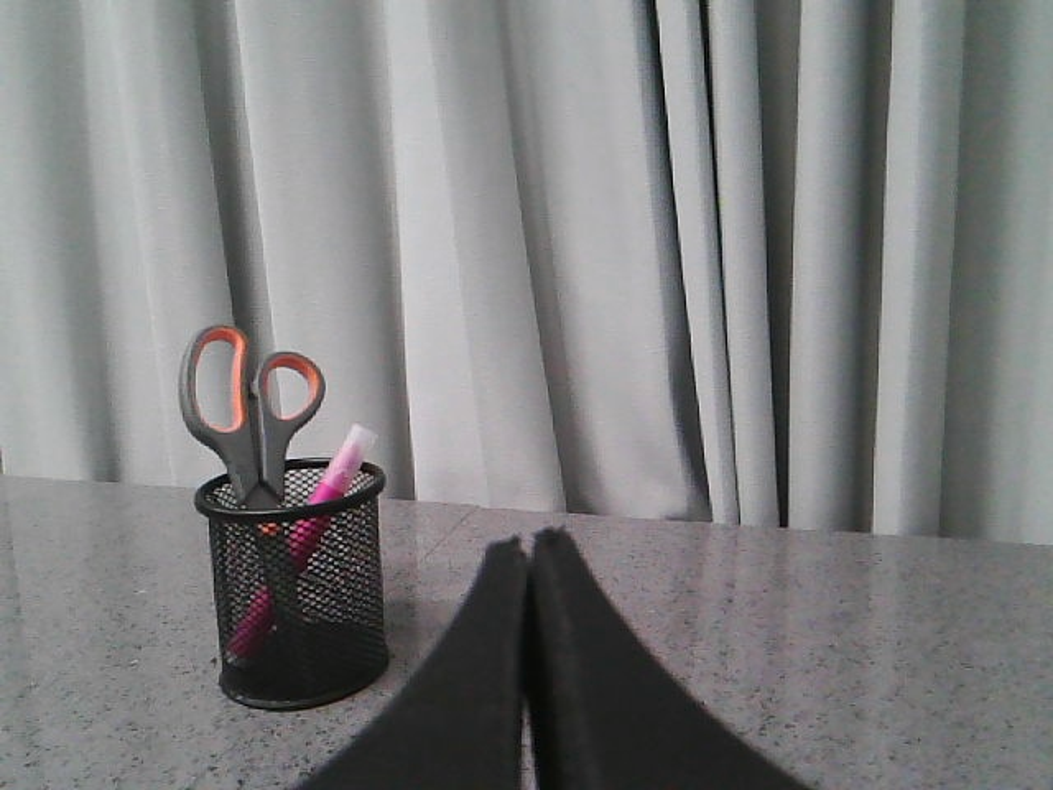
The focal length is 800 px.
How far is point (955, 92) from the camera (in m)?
0.534
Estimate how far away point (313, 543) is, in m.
0.372
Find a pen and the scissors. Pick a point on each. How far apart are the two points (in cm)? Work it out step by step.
Pen: pixel (250, 634), depth ~ 37.7 cm
Scissors: pixel (250, 445), depth ~ 42.5 cm
Difference across the image ~ 8.5 cm
Depth difference = 42.5 - 37.7 = 4.8 cm
Distance = sqrt(difference across the image**2 + depth difference**2) = sqrt(8.5**2 + 4.8**2) = 9.8 cm
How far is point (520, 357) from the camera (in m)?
0.641
